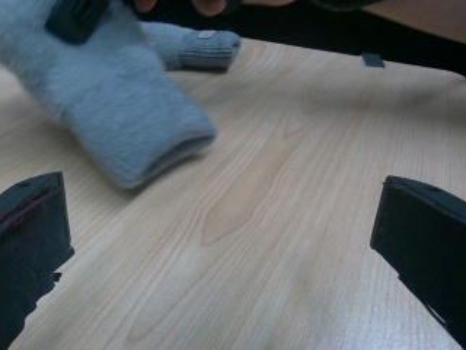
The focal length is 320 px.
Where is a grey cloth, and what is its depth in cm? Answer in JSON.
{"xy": [104, 89], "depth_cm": 19.9}
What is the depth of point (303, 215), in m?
0.184
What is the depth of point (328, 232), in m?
0.173
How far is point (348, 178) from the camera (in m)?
0.210
